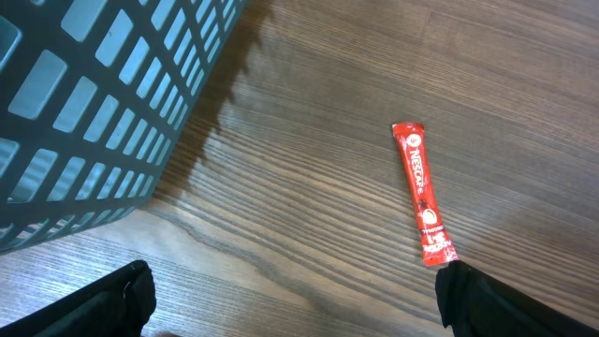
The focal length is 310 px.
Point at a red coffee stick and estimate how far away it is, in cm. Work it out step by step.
Location: (440, 253)
Edge pixels: (408, 123), (441, 262)
Size in the image = √((441 − 408)² + (262 − 123)²) = 143 px
True size ≈ 15.2 cm
Depth = focal length × true size ÷ size in the image = 310 × 15.2 ÷ 143 = 33.0 cm
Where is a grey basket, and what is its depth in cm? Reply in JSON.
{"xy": [107, 60], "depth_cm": 14.9}
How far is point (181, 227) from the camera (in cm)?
31.1
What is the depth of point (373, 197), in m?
0.327
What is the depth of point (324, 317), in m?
0.307
